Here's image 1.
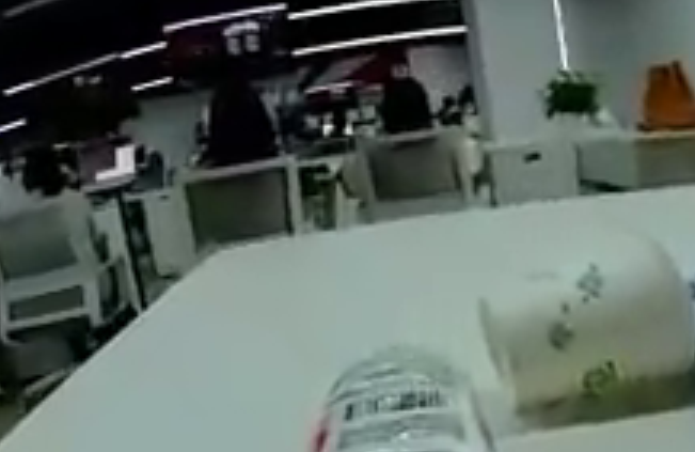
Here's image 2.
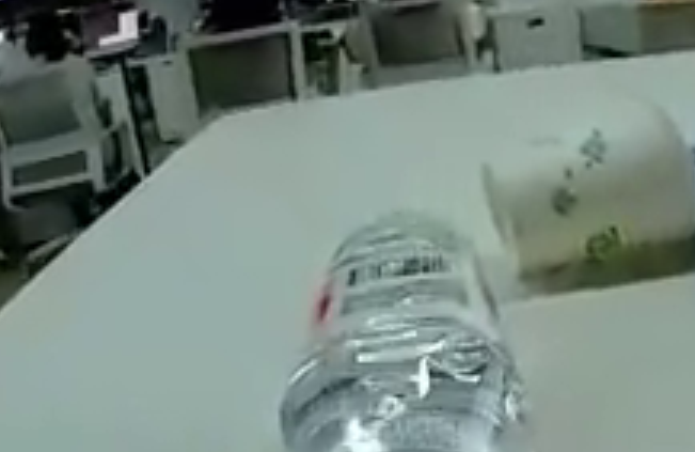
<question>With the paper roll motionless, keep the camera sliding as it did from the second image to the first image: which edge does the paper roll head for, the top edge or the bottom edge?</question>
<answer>The bottom edge</answer>
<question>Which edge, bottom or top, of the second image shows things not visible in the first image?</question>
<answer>Bottom</answer>
